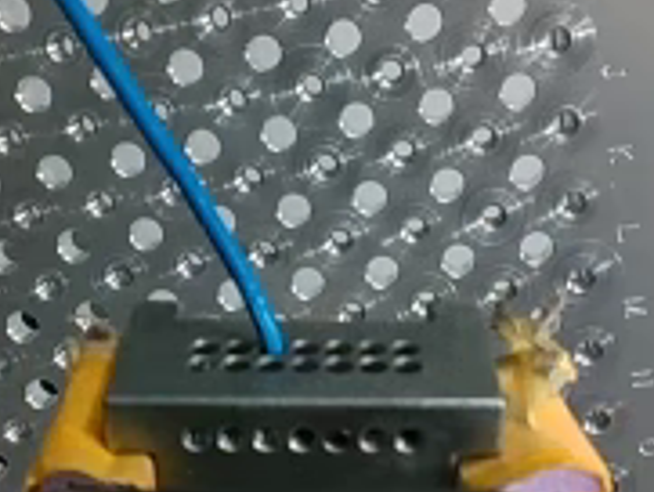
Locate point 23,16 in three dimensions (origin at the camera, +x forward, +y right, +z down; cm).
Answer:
(28.4, -7.8, -5.9)

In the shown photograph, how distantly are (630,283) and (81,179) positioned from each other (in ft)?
0.505

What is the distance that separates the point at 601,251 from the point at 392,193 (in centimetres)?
6.1

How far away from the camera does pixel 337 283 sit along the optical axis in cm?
30.5

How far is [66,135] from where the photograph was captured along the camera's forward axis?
289 millimetres

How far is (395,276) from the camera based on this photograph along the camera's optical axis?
12.06 inches

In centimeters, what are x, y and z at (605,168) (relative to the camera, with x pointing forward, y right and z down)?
(29.9, 7.5, -2.1)

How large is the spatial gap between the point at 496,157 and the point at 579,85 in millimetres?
28

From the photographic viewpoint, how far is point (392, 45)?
294mm

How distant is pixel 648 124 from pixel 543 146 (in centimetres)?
2.8

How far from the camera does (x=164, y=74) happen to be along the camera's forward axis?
29.1 cm

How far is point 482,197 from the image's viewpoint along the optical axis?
0.993ft

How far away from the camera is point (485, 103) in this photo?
0.297m

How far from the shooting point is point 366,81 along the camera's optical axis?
0.295 metres

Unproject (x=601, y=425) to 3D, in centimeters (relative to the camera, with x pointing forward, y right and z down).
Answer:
(31.7, 8.0, 5.2)

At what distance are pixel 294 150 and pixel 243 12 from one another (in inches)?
1.49

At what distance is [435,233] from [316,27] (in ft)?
0.212

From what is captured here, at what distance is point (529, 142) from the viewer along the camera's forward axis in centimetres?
29.9

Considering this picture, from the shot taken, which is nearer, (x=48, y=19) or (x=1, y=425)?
(x=48, y=19)
